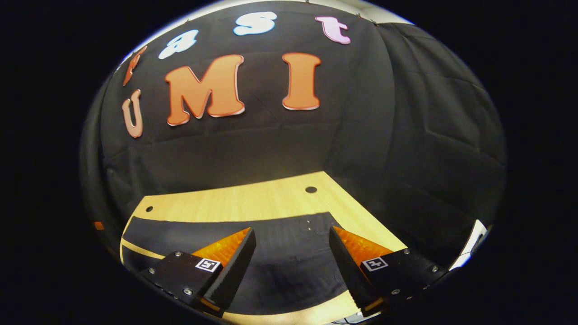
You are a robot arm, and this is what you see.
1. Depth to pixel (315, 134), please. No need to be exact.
65cm.
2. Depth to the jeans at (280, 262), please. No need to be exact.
29cm.
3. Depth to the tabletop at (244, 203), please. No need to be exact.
55cm.
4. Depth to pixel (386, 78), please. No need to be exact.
53cm.
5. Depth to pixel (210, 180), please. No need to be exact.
62cm.
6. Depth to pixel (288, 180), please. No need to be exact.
73cm.
